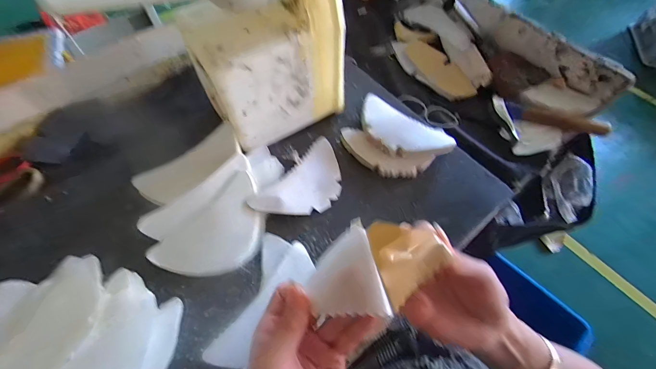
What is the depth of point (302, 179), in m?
0.40
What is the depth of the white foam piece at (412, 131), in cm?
45.3
